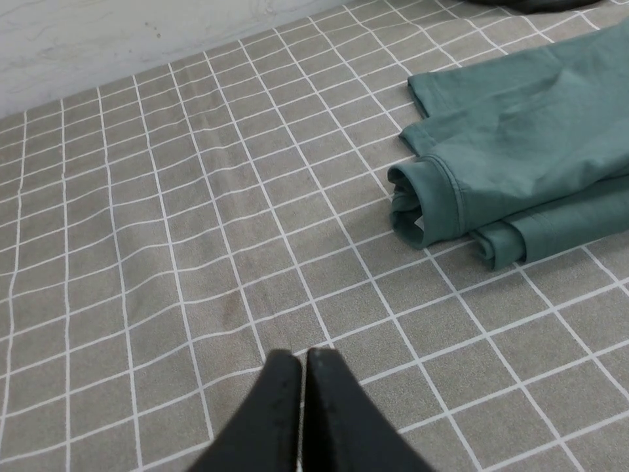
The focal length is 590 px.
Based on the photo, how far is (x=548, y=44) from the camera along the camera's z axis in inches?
24.02

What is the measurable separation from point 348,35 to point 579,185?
40.1 cm

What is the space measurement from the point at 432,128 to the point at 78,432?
1.264ft

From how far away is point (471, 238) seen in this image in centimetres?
45.2

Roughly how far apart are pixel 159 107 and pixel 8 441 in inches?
16.26

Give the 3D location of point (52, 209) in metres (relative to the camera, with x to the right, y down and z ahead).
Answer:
(-0.263, -0.027, 0.585)

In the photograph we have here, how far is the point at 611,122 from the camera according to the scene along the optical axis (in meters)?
0.47

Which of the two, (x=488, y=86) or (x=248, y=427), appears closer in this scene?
(x=248, y=427)

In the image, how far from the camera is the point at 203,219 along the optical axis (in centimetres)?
52.9

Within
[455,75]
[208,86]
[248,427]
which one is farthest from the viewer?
[208,86]

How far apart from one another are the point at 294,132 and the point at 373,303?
238 millimetres

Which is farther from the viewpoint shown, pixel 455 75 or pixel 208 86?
pixel 208 86

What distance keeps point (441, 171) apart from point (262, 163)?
20.4 centimetres

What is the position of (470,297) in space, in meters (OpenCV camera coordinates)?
(0.108, 0.043, 0.416)

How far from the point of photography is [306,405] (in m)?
0.10

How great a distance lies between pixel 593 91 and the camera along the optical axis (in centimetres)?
50.1

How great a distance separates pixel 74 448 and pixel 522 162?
14.85 inches

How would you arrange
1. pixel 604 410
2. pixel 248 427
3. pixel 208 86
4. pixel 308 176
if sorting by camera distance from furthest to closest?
pixel 208 86 → pixel 308 176 → pixel 604 410 → pixel 248 427

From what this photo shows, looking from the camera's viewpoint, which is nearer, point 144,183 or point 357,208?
point 357,208

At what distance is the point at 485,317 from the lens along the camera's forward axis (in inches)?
15.81

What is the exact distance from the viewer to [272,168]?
0.56 meters

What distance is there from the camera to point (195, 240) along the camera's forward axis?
51.2 cm

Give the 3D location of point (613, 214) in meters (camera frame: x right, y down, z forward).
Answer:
(0.202, -0.015, 0.411)
